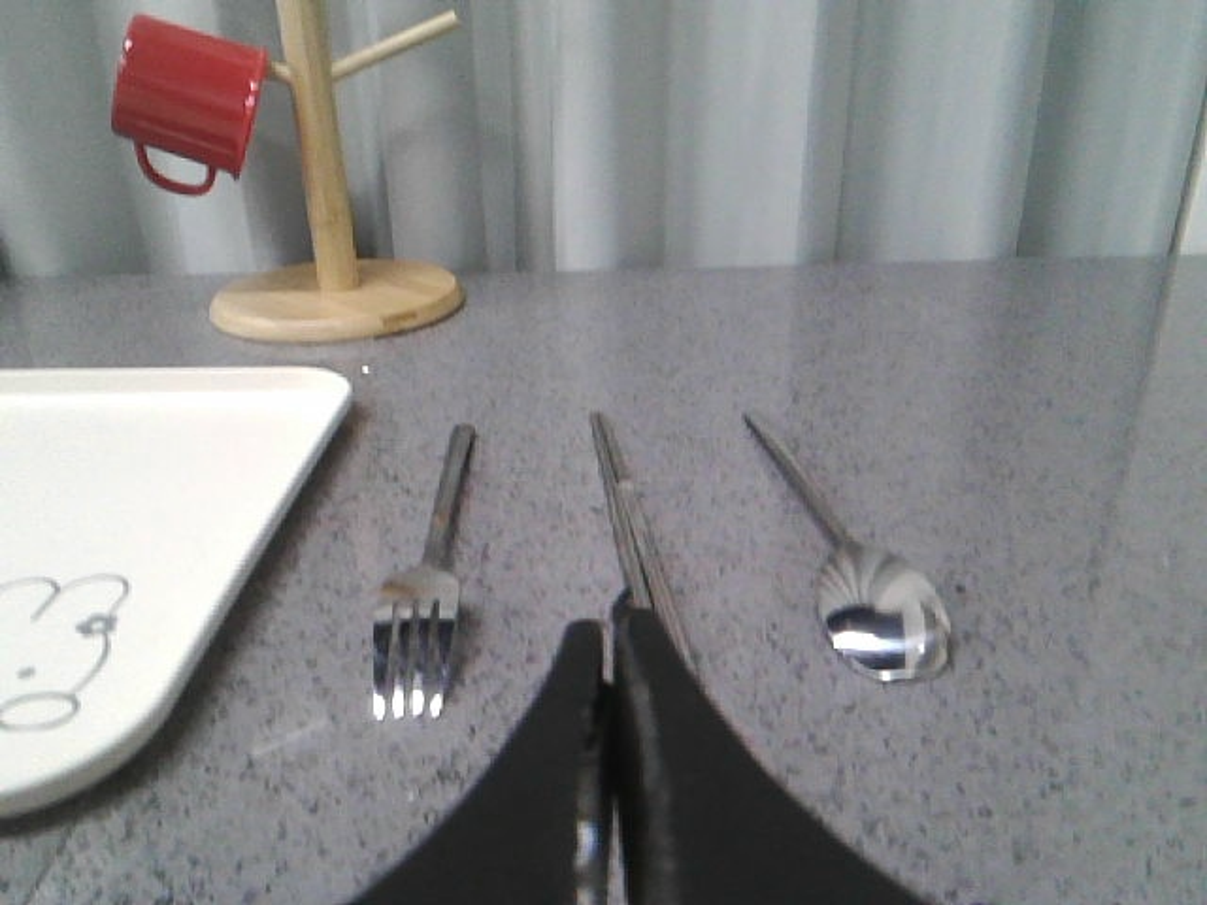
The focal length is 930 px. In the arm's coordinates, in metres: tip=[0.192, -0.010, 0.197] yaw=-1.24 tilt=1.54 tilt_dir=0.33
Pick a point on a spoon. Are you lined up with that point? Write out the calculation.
Spoon: at (881, 611)
Where the gripper would land if lowered straight down: below the picture
Offset right in the picture ≈ 0.074 m
Offset up in the picture ≈ 0.133 m
Picture right, in the arm's axes = (cos(yaw), sin(yaw)) = (cos(-1.24), sin(-1.24)) = (0.325, -0.946)
Picture up, in the arm's axes = (-sin(yaw), cos(yaw)) = (0.946, 0.325)
Move = offset right × picture right + offset up × picture up = 0.074 × (0.325, -0.946) + 0.133 × (0.946, 0.325) = (0.150, -0.027) m
New position = tip + move = (0.192, -0.010) + (0.150, -0.027) = (0.342, -0.037) m
Length of the move = √(0.150² + (-0.027)²) = 0.152 m
Lined up (within 0.02 m)? 0.152 ≥ 0.02, so no
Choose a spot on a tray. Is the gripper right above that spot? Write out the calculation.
Tray: at (148, 481)
Where the gripper would land if lowered straight down: below the picture
Offset right in the picture ≈ -0.185 m
Offset up in the picture ≈ 0.235 m
Picture right, in the arm's axes = (cos(yaw), sin(yaw)) = (cos(-1.24), sin(-1.24)) = (0.325, -0.946)
Picture up, in the arm's axes = (-sin(yaw), cos(yaw)) = (0.946, 0.325)
Move = offset right × picture right + offset up × picture up = -0.185 × (0.325, -0.946) + 0.235 × (0.946, 0.325) = (0.162, 0.251) m
New position = tip + move = (0.192, -0.010) + (0.162, 0.251) = (0.354, 0.241) m
Length of the move = √(0.162² + 0.251²) = 0.299 m
Lined up (within 0.02 m)? 0.299 ≥ 0.02, so no
